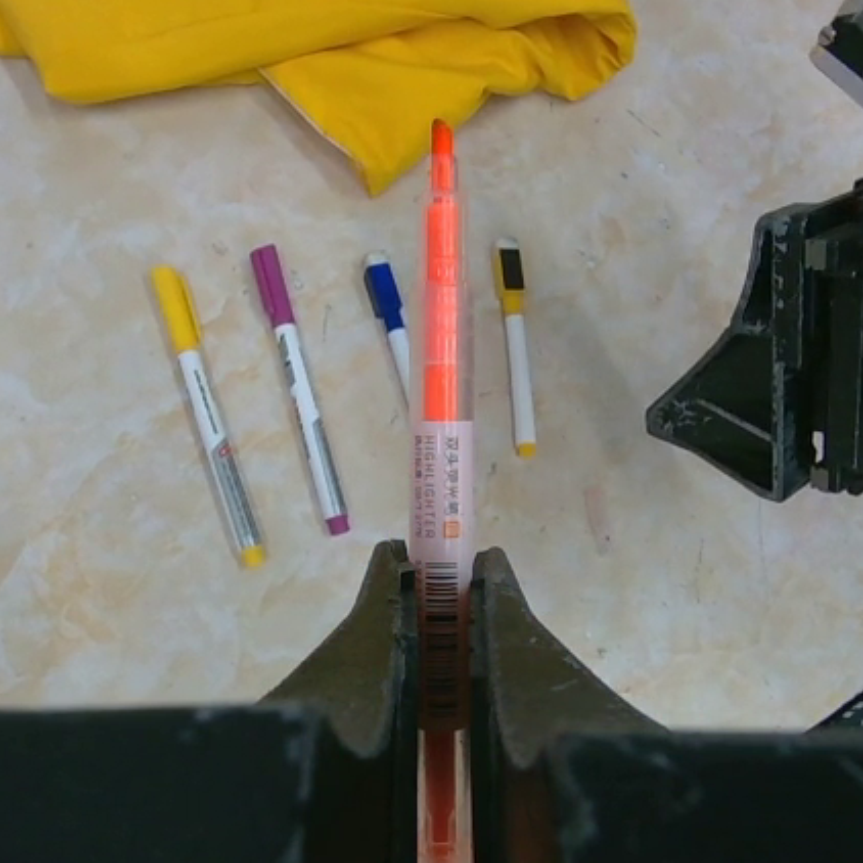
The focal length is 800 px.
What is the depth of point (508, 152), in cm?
43.1
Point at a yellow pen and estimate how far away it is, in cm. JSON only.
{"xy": [172, 289], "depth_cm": 35.7}
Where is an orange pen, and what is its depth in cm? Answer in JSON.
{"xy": [440, 332], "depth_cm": 11.8}
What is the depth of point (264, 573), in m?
0.350
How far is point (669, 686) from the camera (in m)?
0.385
